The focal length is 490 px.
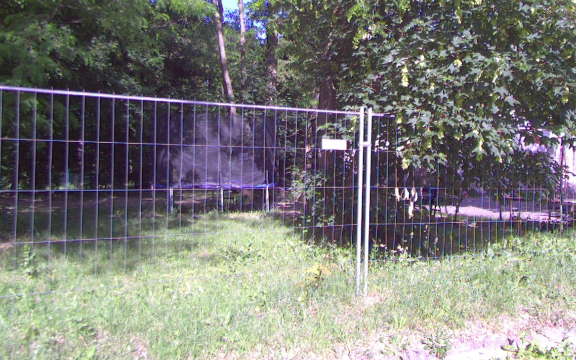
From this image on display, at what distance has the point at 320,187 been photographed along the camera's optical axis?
822 centimetres

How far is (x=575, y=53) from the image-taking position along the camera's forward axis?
4.14m

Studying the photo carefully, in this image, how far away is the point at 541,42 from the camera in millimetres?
4846

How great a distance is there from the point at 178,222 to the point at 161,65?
753 inches

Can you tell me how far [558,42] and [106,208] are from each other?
13.2m

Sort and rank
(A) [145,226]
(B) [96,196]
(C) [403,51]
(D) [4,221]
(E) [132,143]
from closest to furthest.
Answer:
(C) [403,51]
(D) [4,221]
(A) [145,226]
(B) [96,196]
(E) [132,143]

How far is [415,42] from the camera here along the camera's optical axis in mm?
4849

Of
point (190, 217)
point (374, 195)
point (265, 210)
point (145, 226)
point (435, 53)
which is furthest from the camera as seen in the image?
point (265, 210)

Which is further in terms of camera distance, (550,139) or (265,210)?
(265,210)

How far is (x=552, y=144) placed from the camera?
5414 millimetres

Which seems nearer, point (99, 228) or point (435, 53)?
point (435, 53)

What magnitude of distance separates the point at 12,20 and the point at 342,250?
17.8 feet

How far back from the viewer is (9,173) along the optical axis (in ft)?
78.6

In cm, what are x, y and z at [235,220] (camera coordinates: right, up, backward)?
(-119, -89, -1114)

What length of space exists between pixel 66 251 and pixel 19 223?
282cm

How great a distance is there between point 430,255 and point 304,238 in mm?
2324

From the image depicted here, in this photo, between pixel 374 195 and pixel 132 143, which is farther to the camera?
pixel 132 143

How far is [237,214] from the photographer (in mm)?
12403

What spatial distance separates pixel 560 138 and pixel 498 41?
120 cm

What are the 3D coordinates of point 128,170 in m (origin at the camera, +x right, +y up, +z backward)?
(-7.79, 0.46, -23.99)

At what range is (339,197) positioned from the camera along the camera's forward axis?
24.1 feet

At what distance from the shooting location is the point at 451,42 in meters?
4.73

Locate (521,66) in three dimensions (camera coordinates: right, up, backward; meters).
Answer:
(2.16, 1.01, -4.43)
